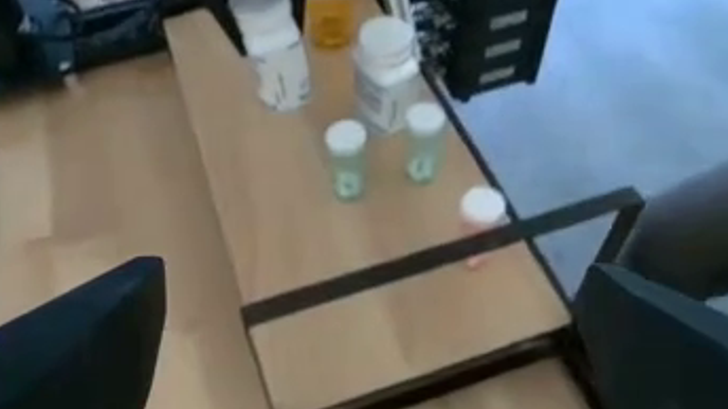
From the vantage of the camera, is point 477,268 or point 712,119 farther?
point 712,119

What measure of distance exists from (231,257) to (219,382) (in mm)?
86

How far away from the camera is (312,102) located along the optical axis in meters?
0.566

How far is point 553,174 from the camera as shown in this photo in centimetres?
158.2

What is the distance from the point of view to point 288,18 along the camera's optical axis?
43.0cm

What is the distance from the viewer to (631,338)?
95 mm

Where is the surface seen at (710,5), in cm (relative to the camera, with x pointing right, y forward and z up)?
(95.9, 194.9, 55.5)

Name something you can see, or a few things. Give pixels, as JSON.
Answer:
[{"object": "shelf", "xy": [369, 297]}]

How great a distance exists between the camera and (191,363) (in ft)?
1.571

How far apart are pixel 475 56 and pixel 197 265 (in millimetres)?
460

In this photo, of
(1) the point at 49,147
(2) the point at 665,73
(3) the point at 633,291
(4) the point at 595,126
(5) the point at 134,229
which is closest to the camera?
(3) the point at 633,291

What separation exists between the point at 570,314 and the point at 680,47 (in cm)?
162.7

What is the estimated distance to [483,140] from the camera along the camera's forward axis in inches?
64.63

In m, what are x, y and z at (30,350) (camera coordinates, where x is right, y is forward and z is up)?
(-0.035, 0.070, -0.015)

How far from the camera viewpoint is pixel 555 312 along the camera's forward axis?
17.83 inches

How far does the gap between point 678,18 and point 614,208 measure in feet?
5.929

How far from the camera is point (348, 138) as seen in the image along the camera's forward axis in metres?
0.461

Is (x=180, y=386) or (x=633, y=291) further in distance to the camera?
(x=180, y=386)
